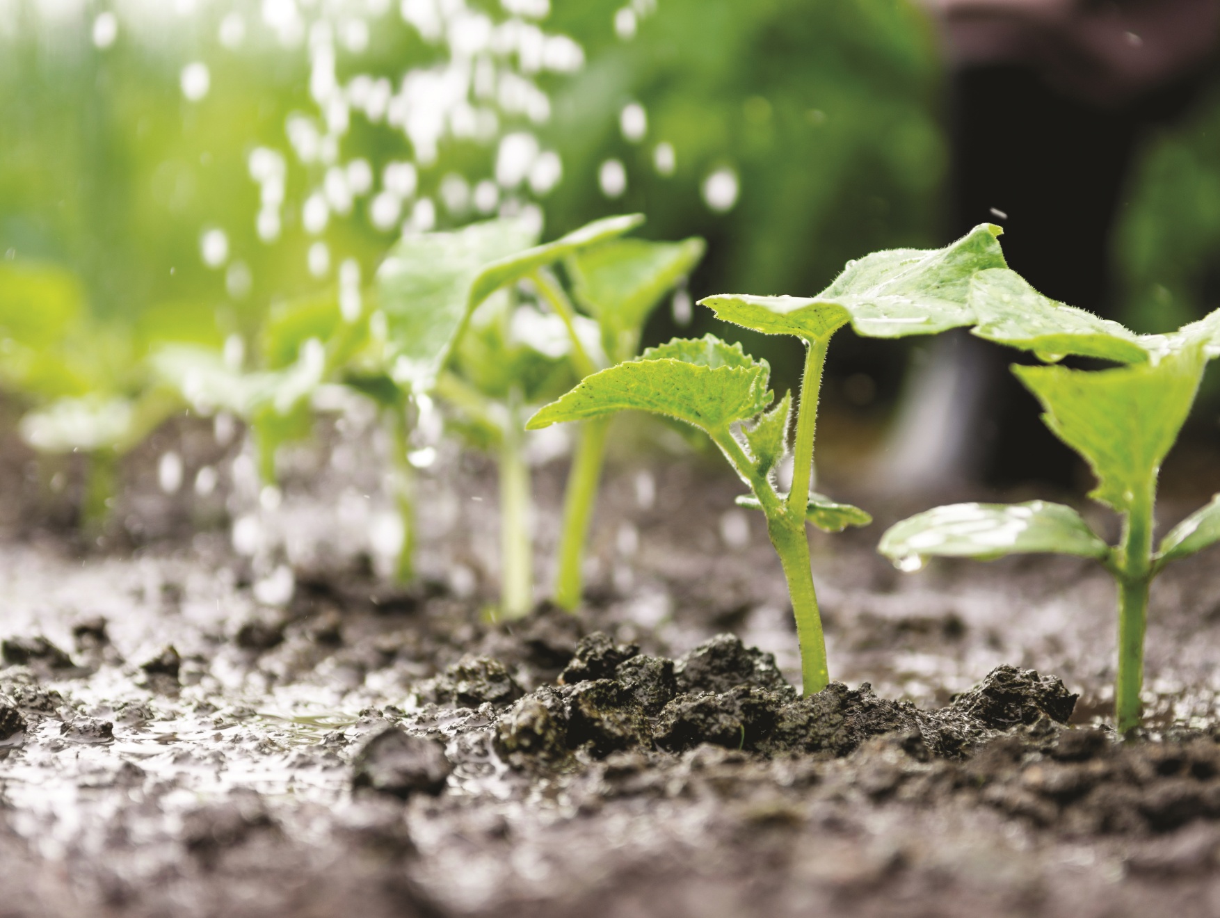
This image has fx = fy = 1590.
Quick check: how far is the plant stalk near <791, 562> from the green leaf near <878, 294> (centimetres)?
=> Roughly 6.7 centimetres in a straight line.
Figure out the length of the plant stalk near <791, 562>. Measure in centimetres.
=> Around 6.6 centimetres long.
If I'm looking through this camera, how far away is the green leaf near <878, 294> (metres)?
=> The camera is 0.368 metres from the green leaf near <878, 294>.
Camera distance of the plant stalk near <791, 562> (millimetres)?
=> Its depth is about 381 millimetres.
